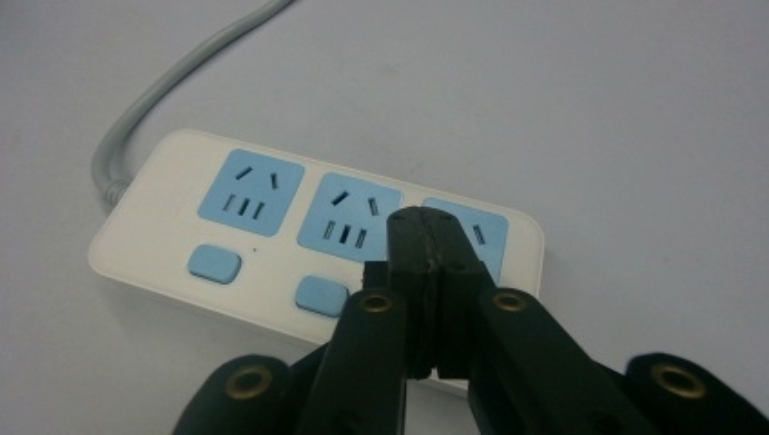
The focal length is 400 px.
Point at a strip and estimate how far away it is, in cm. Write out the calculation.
Location: (272, 236)
Edges: (298, 336), (340, 167)
Size in pixels = sqrt((340 - 298)**2 + (336 - 167)**2) = 174 px
Real size ~ 6.9 cm
Depth = focal length * real size / size in pixels = 400 * 6.9 / 174 = 15.9 cm
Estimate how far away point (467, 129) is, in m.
0.21
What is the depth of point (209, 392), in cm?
5.4
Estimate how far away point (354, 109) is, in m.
0.22
